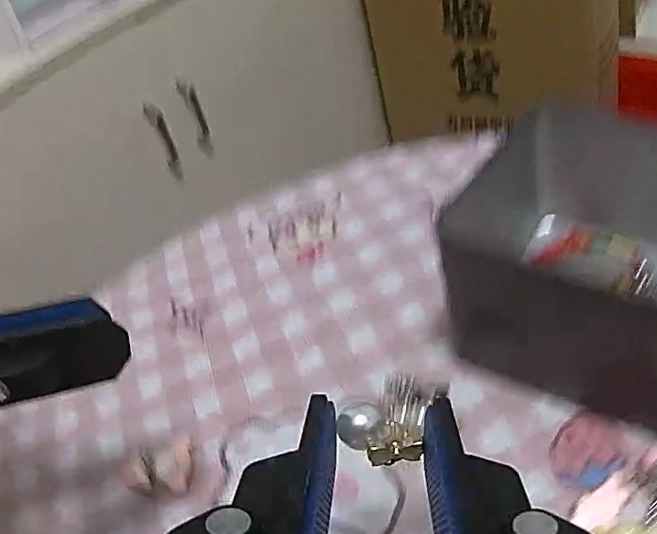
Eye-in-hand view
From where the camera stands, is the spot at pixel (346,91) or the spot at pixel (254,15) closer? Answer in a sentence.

Comparing the spot at pixel (346,91) with the spot at pixel (254,15), the nearer to the camera is the spot at pixel (254,15).

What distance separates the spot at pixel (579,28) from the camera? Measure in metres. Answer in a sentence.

Relative to the camera, the spot at pixel (579,28) sits at a depth of 0.865 m.

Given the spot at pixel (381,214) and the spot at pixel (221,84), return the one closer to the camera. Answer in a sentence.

Between the spot at pixel (381,214) and the spot at pixel (221,84), the lens is nearest to the spot at pixel (381,214).

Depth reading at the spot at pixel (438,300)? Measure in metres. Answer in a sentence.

Measured from the camera, the spot at pixel (438,300) is 0.254 m away.

